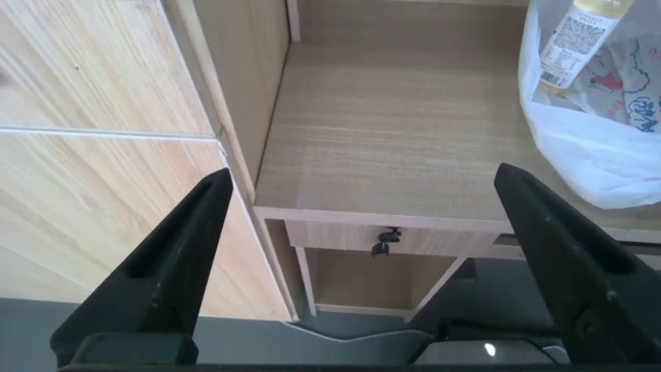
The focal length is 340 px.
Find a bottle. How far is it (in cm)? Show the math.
Position in the image: (561, 57)
Edge pixels: (560, 23), (596, 50)
Span in the image = √((596 − 560)² + (50 − 23)²) = 45 px
Real span ≈ 5.9 cm
Distance = focal length × real span ÷ span in the image = 340 × 5.9 ÷ 45 = 44.6 cm
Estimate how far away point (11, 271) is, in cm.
70.2
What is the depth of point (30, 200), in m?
0.419
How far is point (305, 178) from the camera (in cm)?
41.5
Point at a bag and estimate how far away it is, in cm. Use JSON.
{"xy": [602, 154], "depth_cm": 36.9}
